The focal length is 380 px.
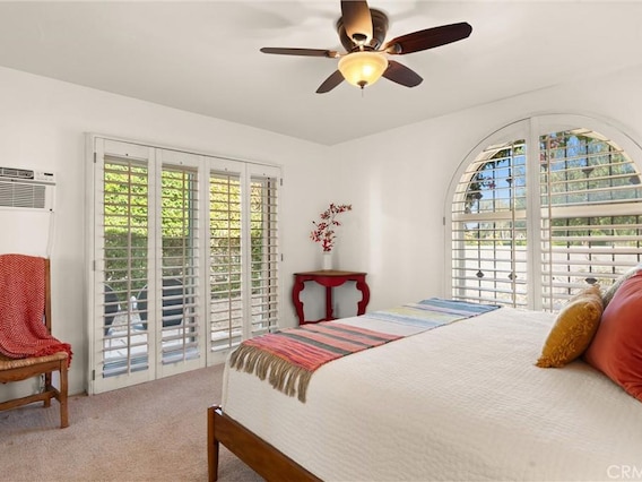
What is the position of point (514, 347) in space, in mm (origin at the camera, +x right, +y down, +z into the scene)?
(876, 483, 1710)

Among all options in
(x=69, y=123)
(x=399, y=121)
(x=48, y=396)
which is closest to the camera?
(x=48, y=396)

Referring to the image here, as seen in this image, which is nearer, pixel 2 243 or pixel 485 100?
pixel 2 243

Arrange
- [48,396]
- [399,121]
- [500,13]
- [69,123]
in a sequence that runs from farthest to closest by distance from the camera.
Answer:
[399,121], [69,123], [48,396], [500,13]

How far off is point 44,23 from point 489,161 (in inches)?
134

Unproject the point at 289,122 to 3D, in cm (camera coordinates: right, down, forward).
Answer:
(-32, -123, 390)

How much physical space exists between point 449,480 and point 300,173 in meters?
3.84

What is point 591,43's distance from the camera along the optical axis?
2394 millimetres

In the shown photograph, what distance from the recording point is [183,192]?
3.40m

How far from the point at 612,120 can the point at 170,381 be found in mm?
4055

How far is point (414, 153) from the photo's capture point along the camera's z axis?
13.1 feet

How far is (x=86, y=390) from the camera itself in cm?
294

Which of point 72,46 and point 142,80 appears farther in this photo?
point 142,80

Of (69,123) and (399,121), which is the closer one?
(69,123)

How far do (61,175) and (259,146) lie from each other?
1.89 meters

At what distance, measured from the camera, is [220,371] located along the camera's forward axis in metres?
3.47

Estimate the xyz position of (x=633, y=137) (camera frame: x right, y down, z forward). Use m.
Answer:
(2.23, -0.74, 2.71)

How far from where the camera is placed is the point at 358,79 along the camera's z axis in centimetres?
211

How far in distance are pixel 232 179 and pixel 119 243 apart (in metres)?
1.23

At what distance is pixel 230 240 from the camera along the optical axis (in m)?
3.71

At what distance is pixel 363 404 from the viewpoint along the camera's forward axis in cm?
127

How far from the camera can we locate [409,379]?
1.34m

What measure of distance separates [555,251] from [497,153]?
99 cm
